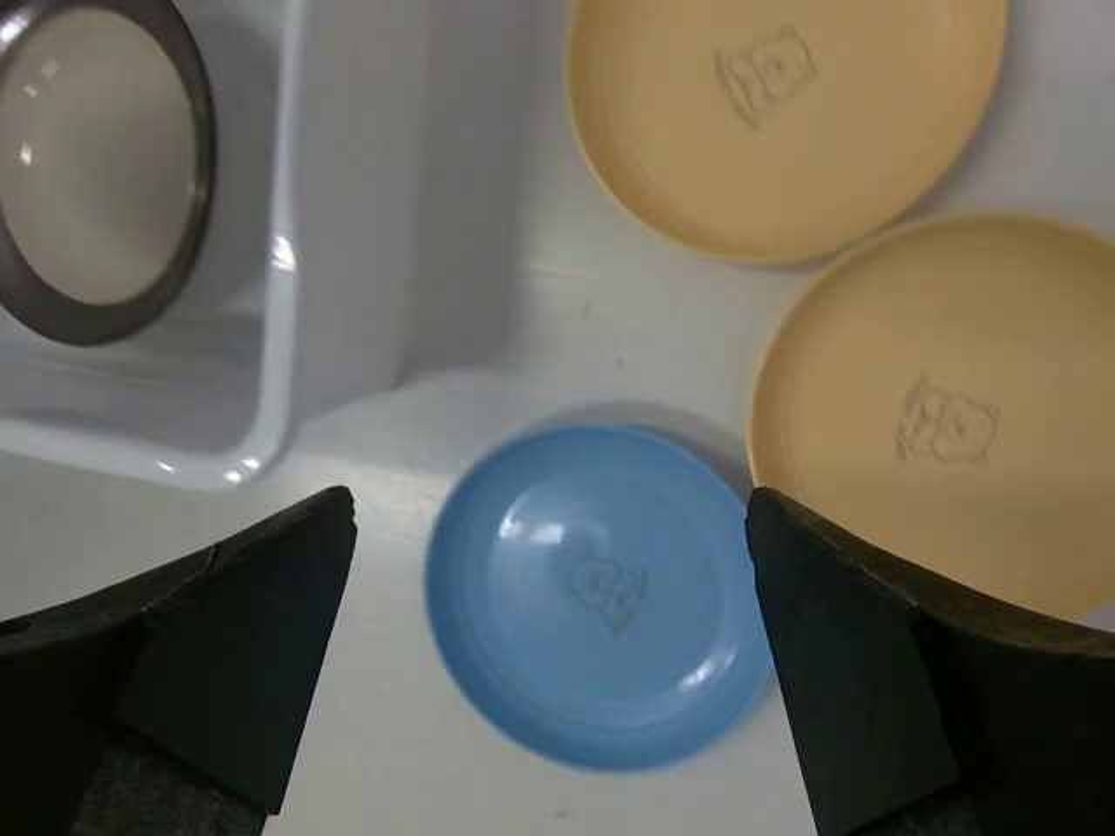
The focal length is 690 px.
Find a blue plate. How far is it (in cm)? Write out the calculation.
Pixel: (594, 605)
Edges: (562, 431), (623, 768)
Size in the image = √((623 - 562)² + (768 - 431)²) = 342 px
Actual size ≈ 19.7 cm
Distance = focal length × actual size / size in the image = 690 × 19.7 / 342 = 39.7 cm
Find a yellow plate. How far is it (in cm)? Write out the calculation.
Pixel: (760, 129)
Edges: (577, 131), (973, 131)
Size in the image = 973 - 577 = 396 px
Actual size ≈ 18.5 cm
Distance = focal length × actual size / size in the image = 690 × 18.5 / 396 = 32.2 cm
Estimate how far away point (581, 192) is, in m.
0.375
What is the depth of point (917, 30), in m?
0.320
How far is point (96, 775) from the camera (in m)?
0.070
